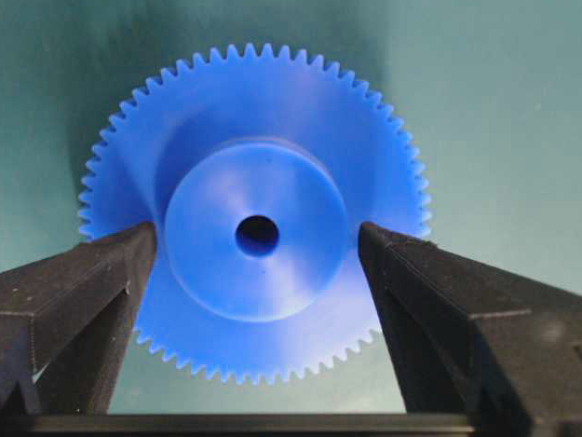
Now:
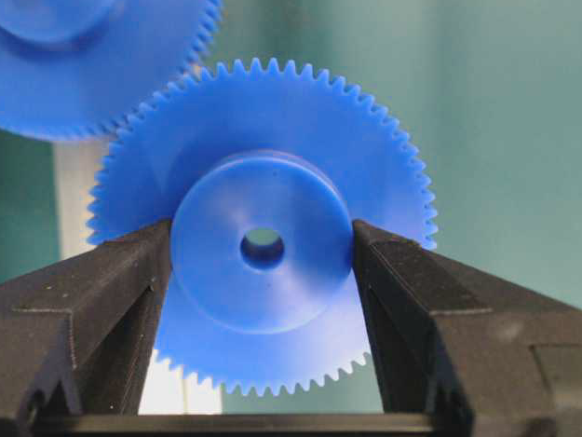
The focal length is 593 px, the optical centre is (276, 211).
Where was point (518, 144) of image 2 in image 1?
out of view
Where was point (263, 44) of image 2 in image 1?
out of view
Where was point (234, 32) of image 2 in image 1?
out of view
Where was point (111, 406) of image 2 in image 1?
on the gripper
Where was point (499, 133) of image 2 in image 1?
out of view
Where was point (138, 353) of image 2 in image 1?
on the gripper
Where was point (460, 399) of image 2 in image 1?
on the gripper
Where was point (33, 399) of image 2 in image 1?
on the gripper
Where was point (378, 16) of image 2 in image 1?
out of view
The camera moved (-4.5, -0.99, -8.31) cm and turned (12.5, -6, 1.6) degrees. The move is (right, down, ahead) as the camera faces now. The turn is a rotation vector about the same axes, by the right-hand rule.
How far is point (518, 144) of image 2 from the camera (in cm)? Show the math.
Same point in image 1: out of view, so can't triangulate
Depth ≈ 26.0 cm
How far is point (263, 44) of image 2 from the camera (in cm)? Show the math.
Same point in image 1: out of view, so can't triangulate
Depth ≈ 27.0 cm
